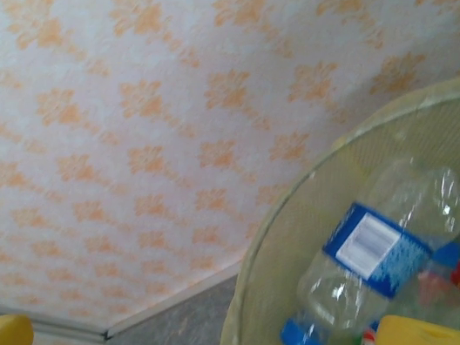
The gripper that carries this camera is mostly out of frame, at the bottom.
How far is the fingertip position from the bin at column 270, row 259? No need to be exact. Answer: 17 cm
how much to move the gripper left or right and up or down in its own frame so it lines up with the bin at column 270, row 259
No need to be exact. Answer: right by 5 cm, down by 8 cm
